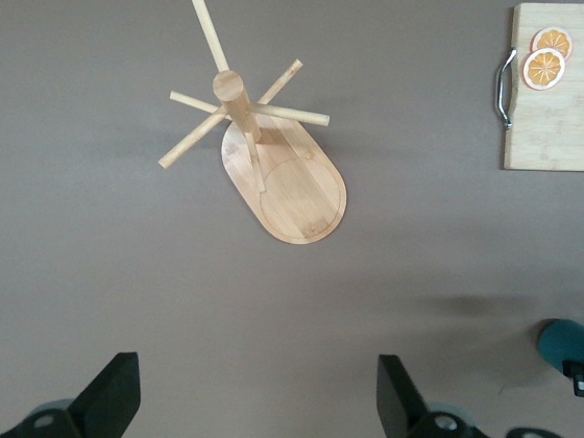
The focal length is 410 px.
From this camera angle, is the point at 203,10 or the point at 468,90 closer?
the point at 203,10

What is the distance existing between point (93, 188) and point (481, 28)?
24.81 inches

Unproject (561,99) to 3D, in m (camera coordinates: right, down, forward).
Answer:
(0.397, -0.176, 0.602)

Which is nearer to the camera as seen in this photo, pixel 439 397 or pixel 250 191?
pixel 250 191

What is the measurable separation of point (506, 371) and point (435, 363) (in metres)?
0.116

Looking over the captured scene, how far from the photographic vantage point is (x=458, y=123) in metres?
0.617

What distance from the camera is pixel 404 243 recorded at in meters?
0.627

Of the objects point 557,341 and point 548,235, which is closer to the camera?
point 557,341

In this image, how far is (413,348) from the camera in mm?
638

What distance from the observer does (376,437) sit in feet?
2.122

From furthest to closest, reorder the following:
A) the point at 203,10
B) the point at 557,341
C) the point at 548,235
1. the point at 548,235
2. the point at 557,341
3. the point at 203,10

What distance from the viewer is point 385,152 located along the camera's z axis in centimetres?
61.6

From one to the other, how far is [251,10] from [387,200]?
34.7cm

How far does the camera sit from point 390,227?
0.624 m

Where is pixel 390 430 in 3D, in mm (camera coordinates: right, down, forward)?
(32, 69, 131)

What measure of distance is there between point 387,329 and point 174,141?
1.436 ft

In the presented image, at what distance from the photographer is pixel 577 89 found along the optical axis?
602 mm

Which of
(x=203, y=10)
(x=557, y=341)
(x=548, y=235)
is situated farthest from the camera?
(x=548, y=235)

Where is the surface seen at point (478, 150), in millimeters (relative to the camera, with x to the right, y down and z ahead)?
(283, -104, 620)

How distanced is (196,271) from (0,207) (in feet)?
1.034

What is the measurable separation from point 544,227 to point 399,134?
0.890 feet

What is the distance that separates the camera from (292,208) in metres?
0.609

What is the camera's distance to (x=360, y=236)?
624mm
